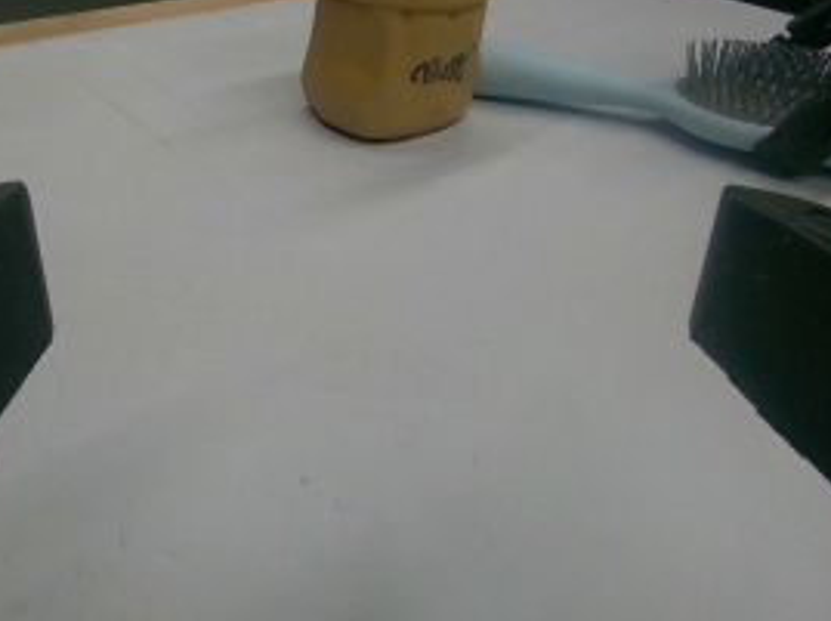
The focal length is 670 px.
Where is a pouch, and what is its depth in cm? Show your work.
Position in the image: (396, 35)
Endpoints: (313, 21), (478, 48)
Size in pixels = sqrt((478 - 313)**2 + (48 - 21)**2) = 167 px
True size ~ 7.5 cm
Depth = focal length * true size / size in pixels = 670 * 7.5 / 167 = 30.1 cm
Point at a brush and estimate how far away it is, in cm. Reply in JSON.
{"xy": [746, 88], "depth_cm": 32.0}
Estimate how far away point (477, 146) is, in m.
0.31
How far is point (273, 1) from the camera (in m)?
0.48
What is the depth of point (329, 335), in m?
0.20
